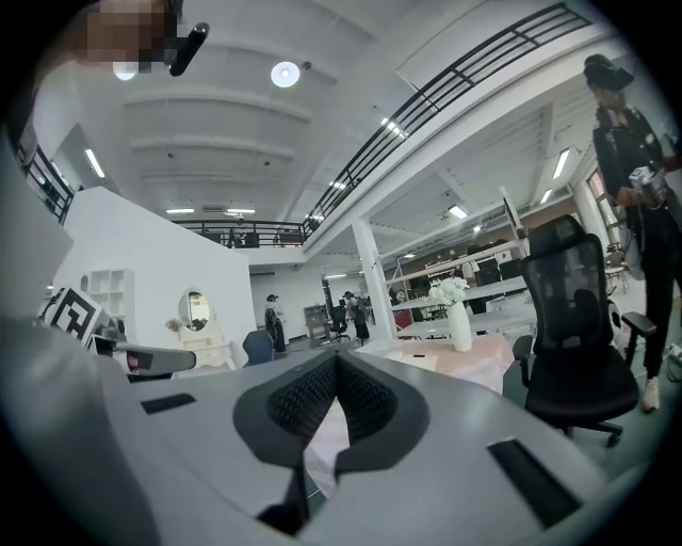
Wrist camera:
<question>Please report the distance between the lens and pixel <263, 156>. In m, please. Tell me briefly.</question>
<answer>In camera coordinates, pixel <263, 156> has a depth of 4.372 m.</answer>
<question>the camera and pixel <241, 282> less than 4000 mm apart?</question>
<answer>yep</answer>
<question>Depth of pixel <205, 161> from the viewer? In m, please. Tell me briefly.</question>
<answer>Seen from the camera, pixel <205, 161> lies at a depth of 3.657 m.</answer>
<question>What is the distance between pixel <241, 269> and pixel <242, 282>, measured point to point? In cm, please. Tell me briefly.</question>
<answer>A string stretched from pixel <241, 269> to pixel <242, 282> would measure 21.3 cm.</answer>
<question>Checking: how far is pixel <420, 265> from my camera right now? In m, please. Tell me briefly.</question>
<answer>Along the camera's viewing axis, pixel <420, 265> is 5.822 m out.</answer>
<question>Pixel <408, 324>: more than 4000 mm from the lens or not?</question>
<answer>nope</answer>
